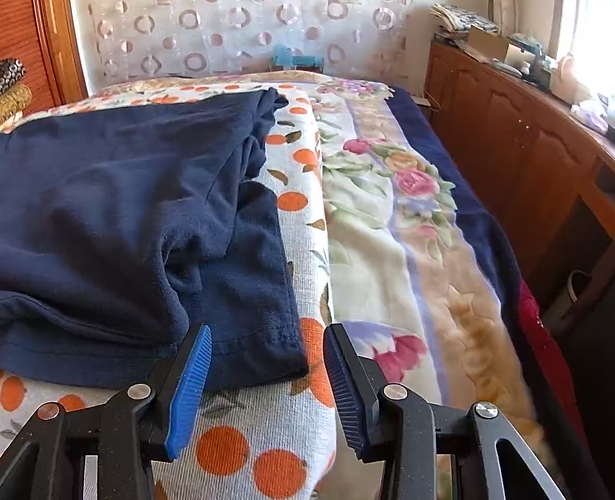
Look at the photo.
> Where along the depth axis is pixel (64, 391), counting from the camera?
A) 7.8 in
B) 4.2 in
B
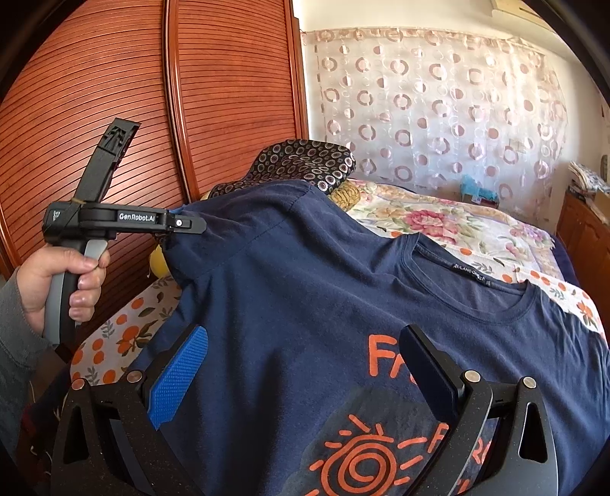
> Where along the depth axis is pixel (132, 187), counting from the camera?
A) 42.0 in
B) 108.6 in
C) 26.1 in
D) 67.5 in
C
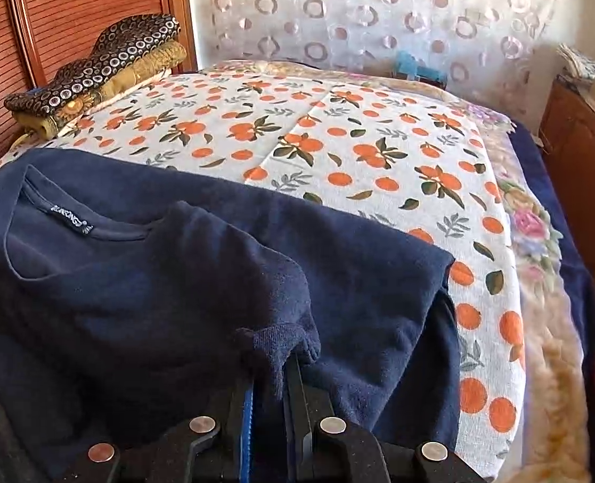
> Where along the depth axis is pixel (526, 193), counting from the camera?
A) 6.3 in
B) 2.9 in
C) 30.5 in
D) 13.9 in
C
